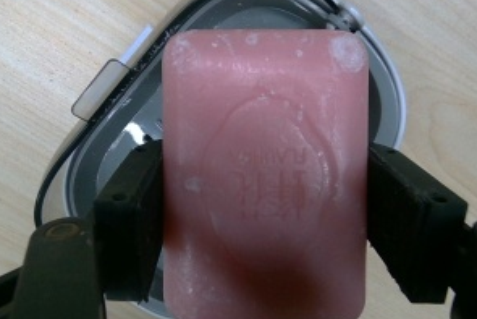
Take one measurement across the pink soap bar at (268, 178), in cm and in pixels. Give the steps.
Actual size ≈ 4.8 cm
Opposite edges: (165, 178), (364, 178)
Size in pixels = 364 − 165 = 199 px
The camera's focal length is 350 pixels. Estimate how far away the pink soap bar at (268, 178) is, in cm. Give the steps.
Distance from the camera = focal length × actual size ÷ size in pixels = 350 × 4.8 ÷ 199 = 8.4 cm
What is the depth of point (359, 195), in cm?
8.5
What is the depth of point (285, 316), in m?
0.087
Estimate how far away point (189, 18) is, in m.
0.124
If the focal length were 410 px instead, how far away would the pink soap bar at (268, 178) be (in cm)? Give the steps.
Distance from the camera = focal length × actual size ÷ size in pixels = 410 × 4.8 ÷ 199 = 9.9 cm
